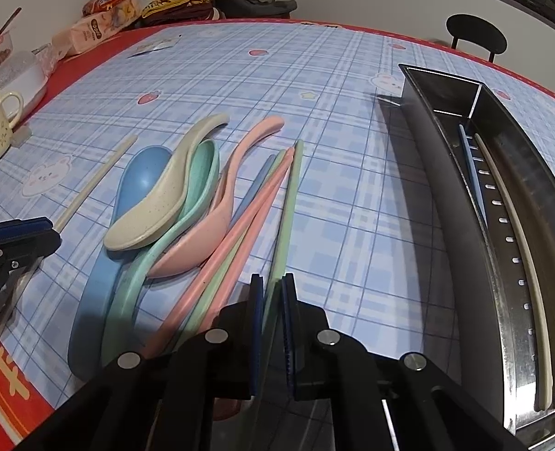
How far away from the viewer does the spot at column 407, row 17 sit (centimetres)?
around 85.1 cm
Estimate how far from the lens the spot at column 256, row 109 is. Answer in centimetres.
around 23.6 cm
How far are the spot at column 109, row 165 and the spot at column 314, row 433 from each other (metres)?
around 0.232 m
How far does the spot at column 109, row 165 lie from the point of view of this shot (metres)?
around 0.202 m
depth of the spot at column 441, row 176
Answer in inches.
around 5.8 in
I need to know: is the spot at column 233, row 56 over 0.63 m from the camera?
no
